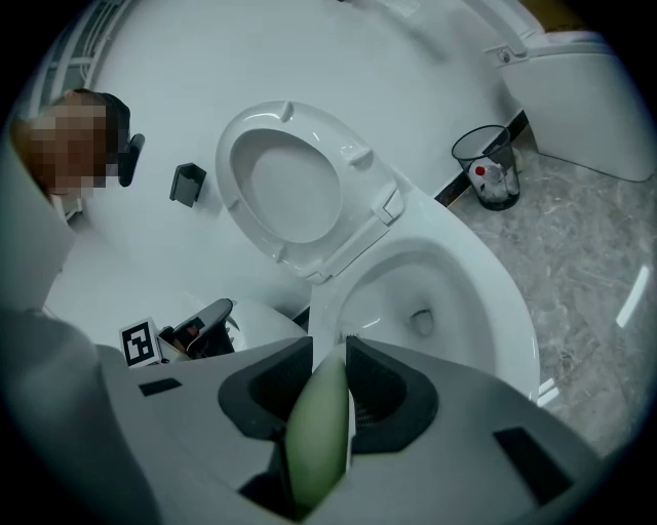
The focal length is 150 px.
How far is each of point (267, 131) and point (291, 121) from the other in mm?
59

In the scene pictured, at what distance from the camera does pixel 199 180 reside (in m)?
0.540

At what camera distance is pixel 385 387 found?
0.210 ft

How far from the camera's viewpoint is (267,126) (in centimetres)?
25.4

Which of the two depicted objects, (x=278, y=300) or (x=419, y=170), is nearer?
(x=419, y=170)

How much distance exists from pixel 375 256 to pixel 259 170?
1.188ft

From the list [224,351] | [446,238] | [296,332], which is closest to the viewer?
[446,238]

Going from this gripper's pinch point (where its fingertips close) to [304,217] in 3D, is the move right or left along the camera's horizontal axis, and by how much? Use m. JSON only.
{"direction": "left", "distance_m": 0.058}

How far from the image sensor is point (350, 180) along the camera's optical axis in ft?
0.923

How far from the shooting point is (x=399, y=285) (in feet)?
1.261

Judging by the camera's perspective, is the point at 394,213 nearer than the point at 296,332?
Yes

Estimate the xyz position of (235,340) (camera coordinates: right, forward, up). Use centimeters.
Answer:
(-47.1, 65.7, -39.2)

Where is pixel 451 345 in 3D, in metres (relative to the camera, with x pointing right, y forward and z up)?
(0.280, 0.279, -0.191)

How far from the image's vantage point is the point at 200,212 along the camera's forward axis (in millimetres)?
649

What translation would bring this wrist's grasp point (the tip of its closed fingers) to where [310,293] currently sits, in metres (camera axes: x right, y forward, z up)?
(-0.120, 0.897, -0.153)

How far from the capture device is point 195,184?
1.604ft

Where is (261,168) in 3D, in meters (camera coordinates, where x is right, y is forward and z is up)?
(-0.176, 0.344, 0.242)

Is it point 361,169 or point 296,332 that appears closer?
point 361,169

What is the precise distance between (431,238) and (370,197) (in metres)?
0.150

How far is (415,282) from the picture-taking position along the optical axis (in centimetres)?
36.2

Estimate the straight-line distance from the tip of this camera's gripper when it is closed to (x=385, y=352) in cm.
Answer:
4.8

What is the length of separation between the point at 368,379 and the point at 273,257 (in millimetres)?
372

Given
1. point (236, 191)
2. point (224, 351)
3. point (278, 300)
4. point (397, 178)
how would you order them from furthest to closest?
point (278, 300), point (236, 191), point (397, 178), point (224, 351)

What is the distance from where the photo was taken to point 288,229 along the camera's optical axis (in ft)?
1.240

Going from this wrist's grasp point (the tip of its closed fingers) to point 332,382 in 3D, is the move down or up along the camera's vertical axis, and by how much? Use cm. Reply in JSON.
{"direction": "down", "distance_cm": 2.6}

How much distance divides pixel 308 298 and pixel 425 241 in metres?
0.905

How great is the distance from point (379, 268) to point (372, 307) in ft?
0.326
